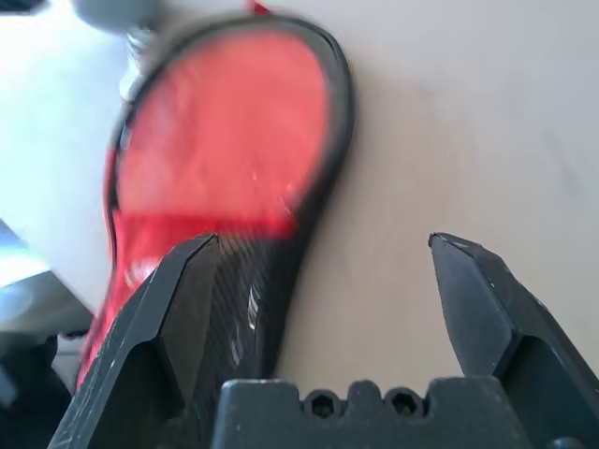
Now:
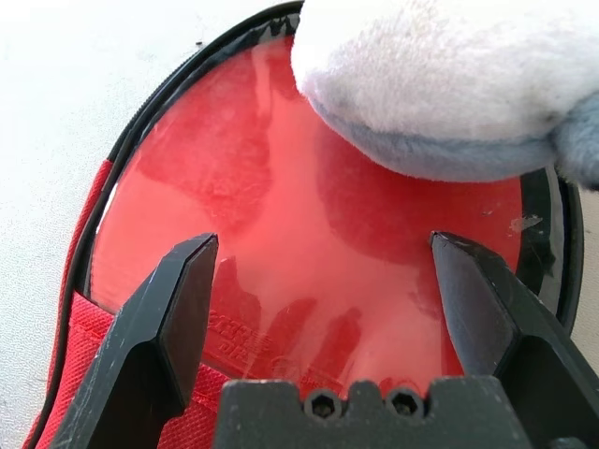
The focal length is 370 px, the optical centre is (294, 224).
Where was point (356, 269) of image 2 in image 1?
[263, 162]
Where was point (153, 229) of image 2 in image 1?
[155, 182]
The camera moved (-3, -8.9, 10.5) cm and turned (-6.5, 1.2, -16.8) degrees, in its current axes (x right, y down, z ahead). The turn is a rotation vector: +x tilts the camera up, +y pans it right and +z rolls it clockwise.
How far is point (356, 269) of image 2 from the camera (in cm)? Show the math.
Match in image 1: (263, 162)
Lens distortion: small
With the camera's turn undone = (263, 162) rotated by (6.5, -1.2, 16.8) degrees = (280, 111)
Parallax in y = 111 - 269 = -158 px
Pixels from centre = 111 - 224 = -113 px
Depth = (focal length * move down - pixels from centre * move ahead) / parallax = (370 * (-8.9) - (-113) * 10.5) / (-158) = (-3293 - (-1186.5)) / (-158) = -2106.5 / (-158) = 13.3 cm
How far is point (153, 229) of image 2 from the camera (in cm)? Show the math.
Match in image 1: (155, 182)
Lens distortion: small
With the camera's turn undone = (155, 182) rotated by (6.5, -1.2, 16.8) degrees = (167, 98)
Parallax in y = 98 - 229 = -131 px
Pixels from centre = 98 - 224 = -126 px
Depth = (focal length * move down - pixels from centre * move ahead) / parallax = (370 * (-8.9) - (-126) * 10.5) / (-131) = (-3293 - (-1323)) / (-131) = -1970 / (-131) = 15.0 cm
